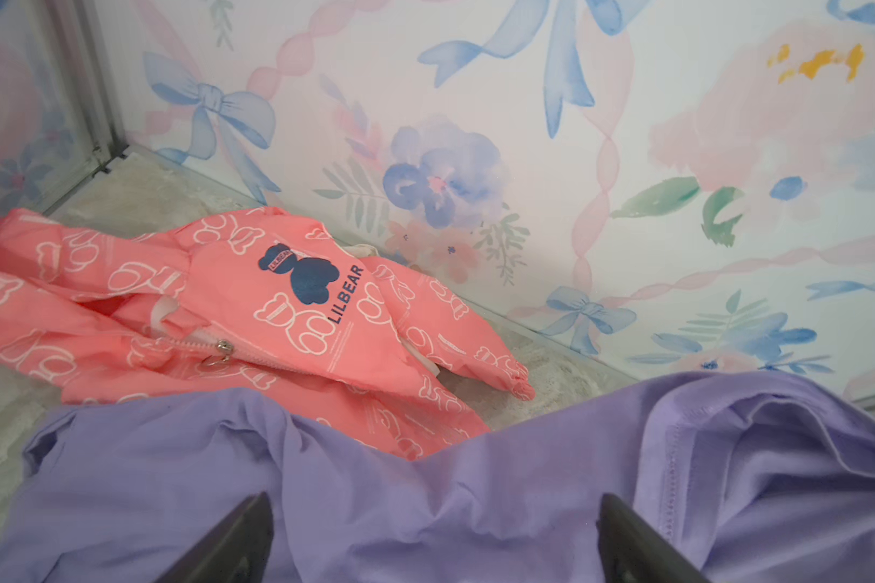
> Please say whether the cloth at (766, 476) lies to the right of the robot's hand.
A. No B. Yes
B
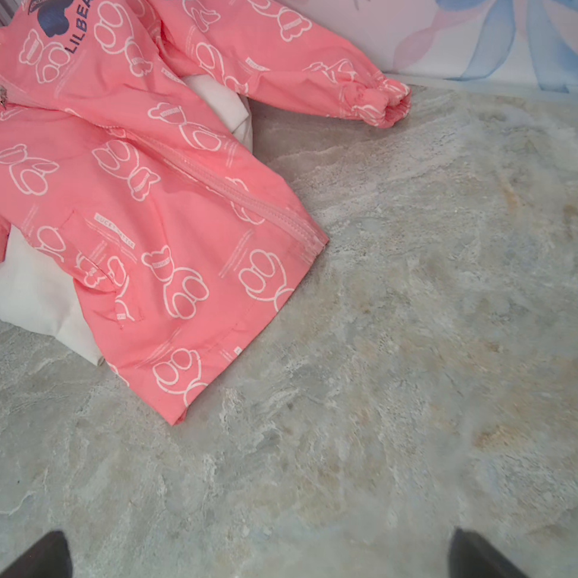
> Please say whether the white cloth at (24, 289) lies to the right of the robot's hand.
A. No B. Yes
A
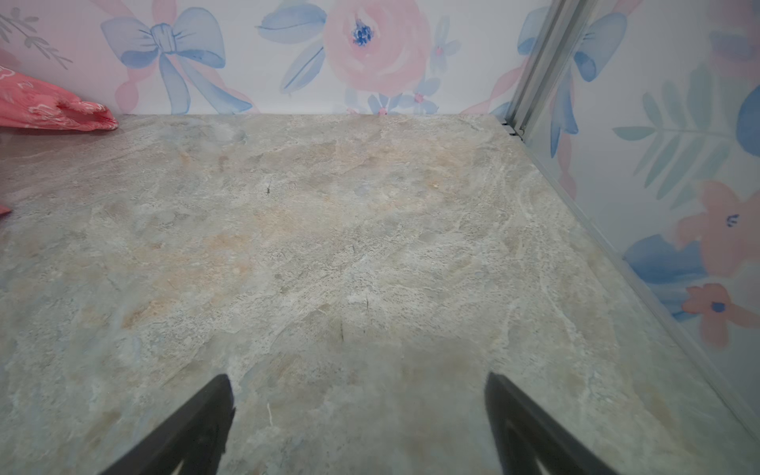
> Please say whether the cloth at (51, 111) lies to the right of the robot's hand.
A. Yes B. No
B
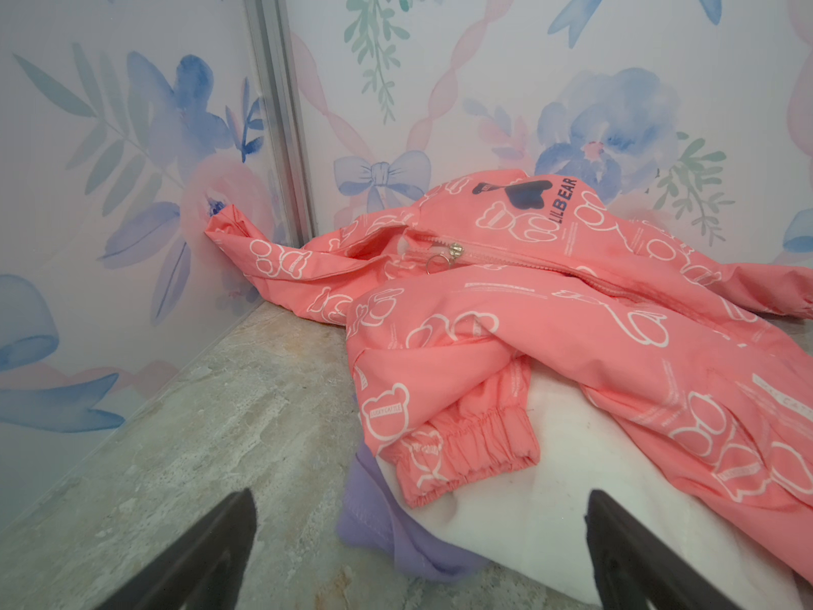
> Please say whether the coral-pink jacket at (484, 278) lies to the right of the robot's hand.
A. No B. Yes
B
